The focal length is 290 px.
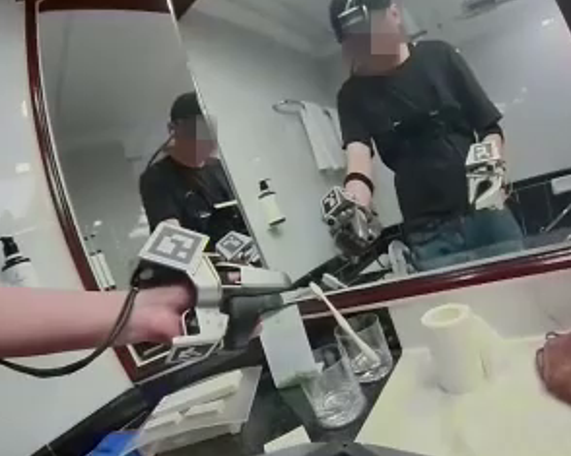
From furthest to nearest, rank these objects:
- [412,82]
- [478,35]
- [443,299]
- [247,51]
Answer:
[478,35], [247,51], [412,82], [443,299]

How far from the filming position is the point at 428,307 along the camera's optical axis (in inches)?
15.97

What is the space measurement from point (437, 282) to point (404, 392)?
173mm

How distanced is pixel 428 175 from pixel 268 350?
0.735 metres

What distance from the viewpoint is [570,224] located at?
1634 mm

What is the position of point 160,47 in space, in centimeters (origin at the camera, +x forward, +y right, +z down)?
(99.6, -45.4, -64.6)

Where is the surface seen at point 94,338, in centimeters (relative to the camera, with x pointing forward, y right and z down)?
(27.7, -20.7, 10.6)

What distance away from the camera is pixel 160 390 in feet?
1.923

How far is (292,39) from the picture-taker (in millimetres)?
1651

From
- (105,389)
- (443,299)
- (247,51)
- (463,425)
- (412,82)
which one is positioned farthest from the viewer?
(247,51)

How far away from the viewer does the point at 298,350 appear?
0.505 meters

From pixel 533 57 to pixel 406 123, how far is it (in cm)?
171.8

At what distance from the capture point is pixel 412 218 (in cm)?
97.7

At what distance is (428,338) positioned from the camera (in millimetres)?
315

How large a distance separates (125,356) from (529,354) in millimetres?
769

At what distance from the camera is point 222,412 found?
419 millimetres

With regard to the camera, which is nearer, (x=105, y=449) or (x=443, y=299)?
(x=443, y=299)

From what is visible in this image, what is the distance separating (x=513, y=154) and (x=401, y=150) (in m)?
1.567

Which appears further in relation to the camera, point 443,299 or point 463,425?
point 443,299

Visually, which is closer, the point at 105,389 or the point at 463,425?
the point at 463,425

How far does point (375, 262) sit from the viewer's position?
1.622 meters

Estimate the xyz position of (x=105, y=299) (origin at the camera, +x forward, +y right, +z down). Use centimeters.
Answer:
(29.7, -19.7, 6.9)

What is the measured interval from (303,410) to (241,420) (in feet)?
0.327
